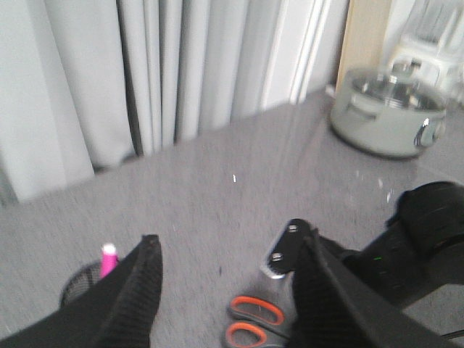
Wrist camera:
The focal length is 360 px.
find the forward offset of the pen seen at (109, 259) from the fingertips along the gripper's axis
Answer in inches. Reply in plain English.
In the gripper's forward direction, the gap from the tips to the pen seen at (109, 259) measures 8.2 inches.

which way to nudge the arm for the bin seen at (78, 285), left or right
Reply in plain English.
The lateral correction needed for the bin seen at (78, 285) is to the left.

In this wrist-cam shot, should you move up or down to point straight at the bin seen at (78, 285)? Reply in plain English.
To be aimed dead at the bin seen at (78, 285), I should move in my camera view down.

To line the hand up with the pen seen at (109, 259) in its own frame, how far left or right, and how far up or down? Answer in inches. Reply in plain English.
To center the pen seen at (109, 259) on the tool axis, the gripper moves 4.7 inches to the left and 5.9 inches down.

